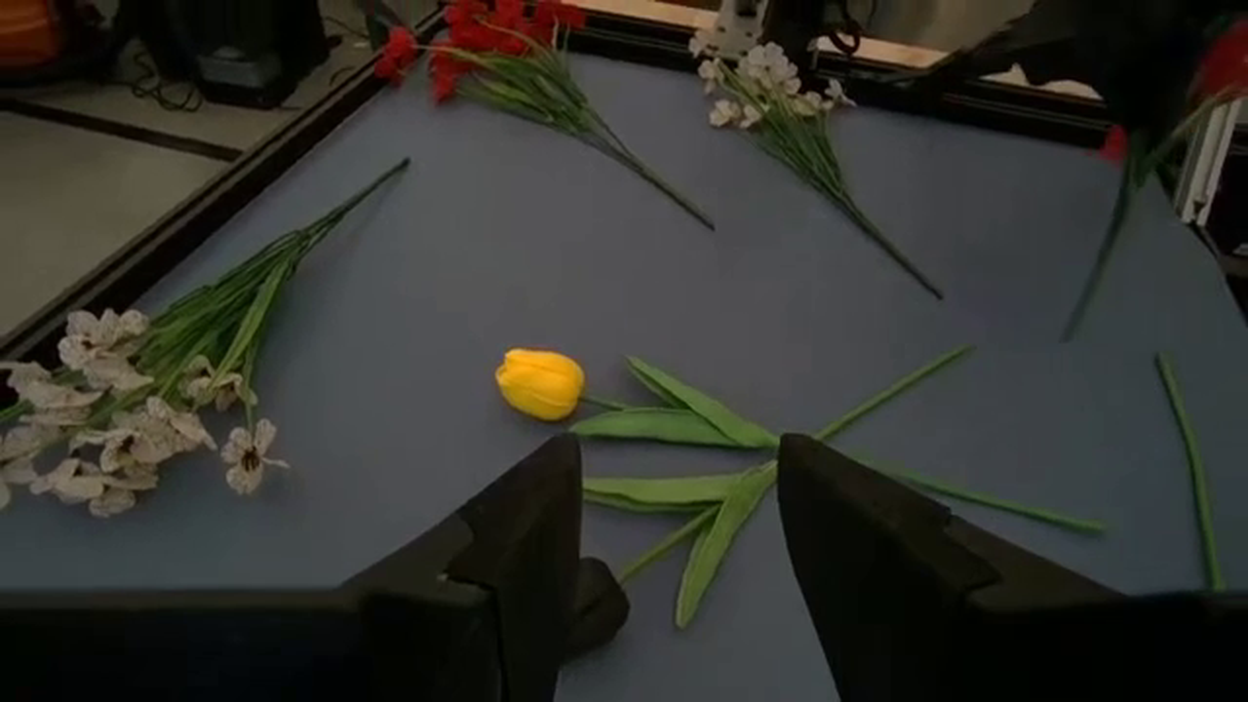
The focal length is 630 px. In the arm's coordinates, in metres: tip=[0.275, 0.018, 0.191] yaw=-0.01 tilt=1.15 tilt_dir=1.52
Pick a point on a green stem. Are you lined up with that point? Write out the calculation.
Green stem: pixel (1190, 441)
Going straight down, the gripper lands: below the picture
Error right in the picture ≈ 0.339 m
Error up in the picture ≈ 0.164 m
Picture right, in the arm's axes = (cos(yaw), sin(yaw)) = (cos(-0.01), sin(-0.01)) = (1.000, -0.010)
Picture up, in the arm's axes = (-sin(yaw), cos(yaw)) = (0.010, 1.000)
Move = error right × picture right + error up × picture up = 0.339 × (1.000, -0.010) + 0.164 × (0.010, 1.000) = (0.341, 0.161) m
Goal = tip + move = (0.275, 0.018) + (0.341, 0.161) = (0.616, 0.179) m
Length of the move = √(0.341² + 0.161²) = 0.377 m
Lined up (within 0.02 m)? 0.377 ≥ 0.02, so no
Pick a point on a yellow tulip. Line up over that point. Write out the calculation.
Yellow tulip: pixel (539, 377)
Going straight down, the gripper lands: below the picture
Error right in the picture ≈ -0.043 m
Error up in the picture ≈ 0.162 m
Picture right, in the arm's axes = (cos(yaw), sin(yaw)) = (cos(-0.01), sin(-0.01)) = (1.000, -0.010)
Picture up, in the arm's axes = (-sin(yaw), cos(yaw)) = (0.010, 1.000)
Move = error right × picture right + error up × picture up = -0.043 × (1.000, -0.010) + 0.162 × (0.010, 1.000) = (-0.041, 0.162) m
Goal = tip + move = (0.275, 0.018) + (-0.041, 0.162) = (0.234, 0.180) m
Length of the move = √((-0.041)² + 0.162²) = 0.167 m
Lined up to begin with (within 0.02 m)? 0.167 ≥ 0.02, so no
